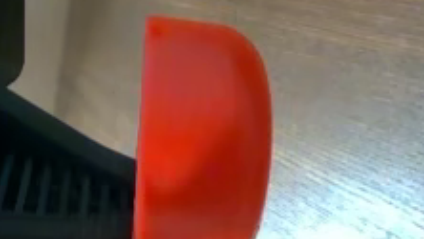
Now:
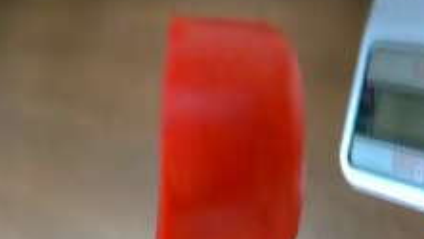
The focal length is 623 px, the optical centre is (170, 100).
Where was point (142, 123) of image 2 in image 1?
[342, 17]
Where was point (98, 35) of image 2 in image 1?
out of view
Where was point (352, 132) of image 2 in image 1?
out of view
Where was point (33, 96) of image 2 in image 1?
out of view
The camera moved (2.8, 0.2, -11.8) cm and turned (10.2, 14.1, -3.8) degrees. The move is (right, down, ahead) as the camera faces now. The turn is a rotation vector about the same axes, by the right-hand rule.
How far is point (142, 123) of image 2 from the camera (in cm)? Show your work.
Same point in image 1: (342, 17)
Lens distortion: small
Without the rotation = (342, 17) rotated by (-10.2, -14.1, 3.8) degrees = (185, 136)
Shift in x = 185 - 142 = 43 px
Pixels from centre = 185 - 170 = 15 px
Depth = (focal length * move right - pixels from centre * move ahead) / shift = (623 * 2.8 - 15 * (-11.8)) / 43 = (1744.4 - (-177)) / 43 = 1921.4 / 43 = 44.7 cm
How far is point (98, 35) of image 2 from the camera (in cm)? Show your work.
Same point in image 1: out of view, so can't triangulate
Depth by eye ~ 52.3 cm
